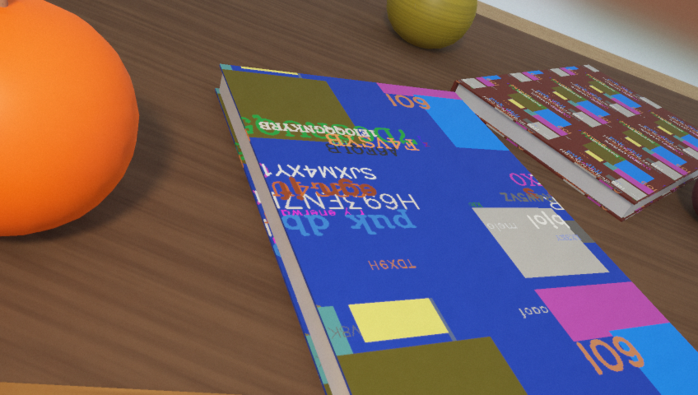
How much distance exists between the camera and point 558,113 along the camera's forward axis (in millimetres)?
355

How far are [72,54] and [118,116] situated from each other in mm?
19

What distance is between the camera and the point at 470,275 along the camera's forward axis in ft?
0.640

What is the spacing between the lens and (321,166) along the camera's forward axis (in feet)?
0.723

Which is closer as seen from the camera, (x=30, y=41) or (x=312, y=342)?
(x=30, y=41)

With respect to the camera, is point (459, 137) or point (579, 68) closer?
point (459, 137)

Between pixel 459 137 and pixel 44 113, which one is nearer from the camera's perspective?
pixel 44 113

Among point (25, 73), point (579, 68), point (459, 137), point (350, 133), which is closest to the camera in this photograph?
point (25, 73)

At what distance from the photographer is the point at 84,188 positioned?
0.495 ft

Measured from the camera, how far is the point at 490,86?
356 millimetres

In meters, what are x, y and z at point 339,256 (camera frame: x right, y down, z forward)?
(-0.003, 0.019, 0.182)

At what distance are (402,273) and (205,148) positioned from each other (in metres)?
0.100

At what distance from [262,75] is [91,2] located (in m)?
0.116

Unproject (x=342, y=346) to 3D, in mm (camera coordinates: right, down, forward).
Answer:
(-2, 40, 154)

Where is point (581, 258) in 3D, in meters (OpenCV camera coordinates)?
(0.091, 0.024, 0.225)

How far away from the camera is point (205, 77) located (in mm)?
279

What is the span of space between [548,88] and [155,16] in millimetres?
254

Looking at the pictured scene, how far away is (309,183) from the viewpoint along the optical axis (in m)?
0.209

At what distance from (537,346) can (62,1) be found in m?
0.282

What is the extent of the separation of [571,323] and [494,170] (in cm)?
9.0

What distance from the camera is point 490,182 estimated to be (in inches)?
9.92

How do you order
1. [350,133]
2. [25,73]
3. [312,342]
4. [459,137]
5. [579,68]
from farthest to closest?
1. [579,68]
2. [459,137]
3. [350,133]
4. [312,342]
5. [25,73]

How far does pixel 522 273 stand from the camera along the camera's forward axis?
205 millimetres
